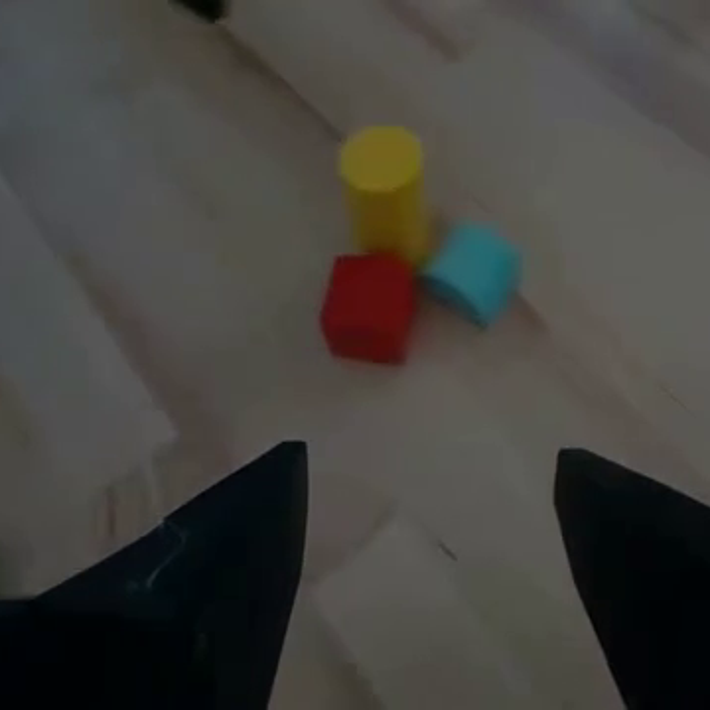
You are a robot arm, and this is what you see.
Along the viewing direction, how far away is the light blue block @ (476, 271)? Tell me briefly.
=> The z-distance from the camera to the light blue block @ (476, 271) is 9.8 inches.
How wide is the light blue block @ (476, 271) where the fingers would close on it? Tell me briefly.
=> The light blue block @ (476, 271) measures 1.4 inches across.
